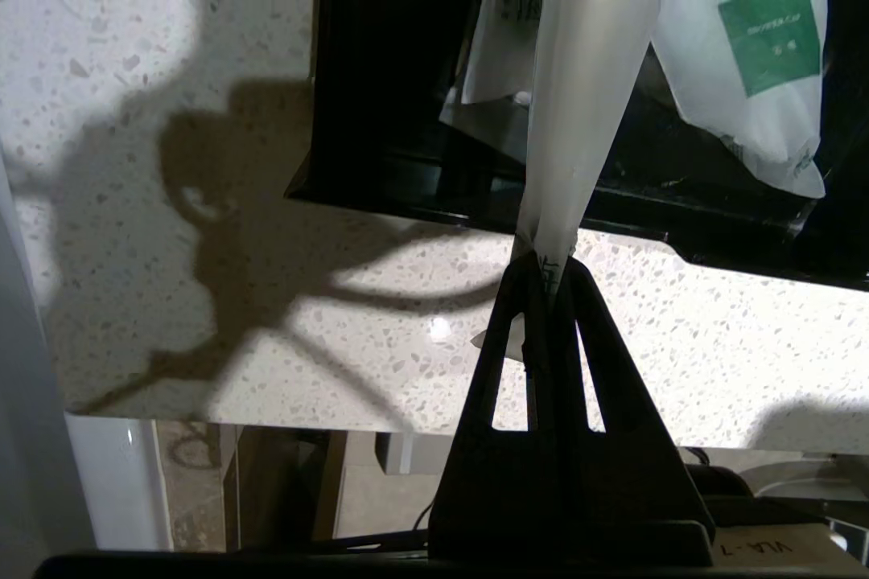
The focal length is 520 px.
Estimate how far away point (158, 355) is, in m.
0.22
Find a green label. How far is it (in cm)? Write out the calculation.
Pixel: (771, 25)
Endpoints: (732, 50), (815, 24)
Size in pixels = √((815 − 732)² + (50 − 24)²) = 87 px
True size ≈ 2.7 cm
Distance = focal length × true size ÷ size in pixels = 520 × 2.7 ÷ 87 = 16.1 cm
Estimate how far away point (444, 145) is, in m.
0.19
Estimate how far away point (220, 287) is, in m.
0.21
